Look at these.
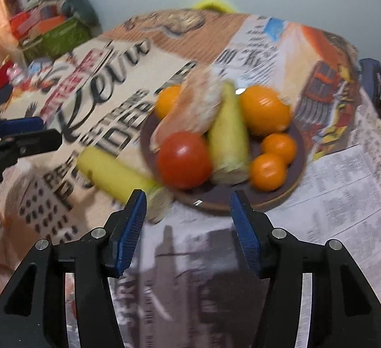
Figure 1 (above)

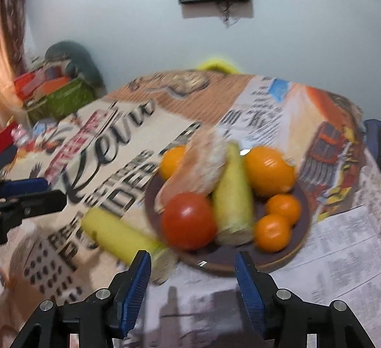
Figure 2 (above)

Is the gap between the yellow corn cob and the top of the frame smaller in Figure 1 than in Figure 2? Yes.
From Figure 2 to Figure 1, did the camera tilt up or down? Down.
